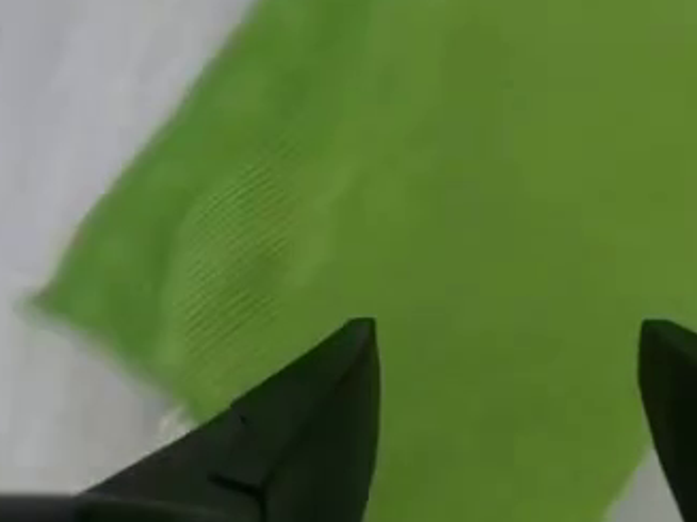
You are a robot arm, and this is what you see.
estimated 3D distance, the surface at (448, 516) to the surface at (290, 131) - 10.1 centimetres
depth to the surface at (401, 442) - 16.7 centimetres
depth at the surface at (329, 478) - 7.7 centimetres
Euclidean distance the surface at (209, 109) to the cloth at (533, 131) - 8.1 centimetres
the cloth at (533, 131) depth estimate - 17.5 centimetres
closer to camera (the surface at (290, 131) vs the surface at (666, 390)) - The surface at (666, 390)
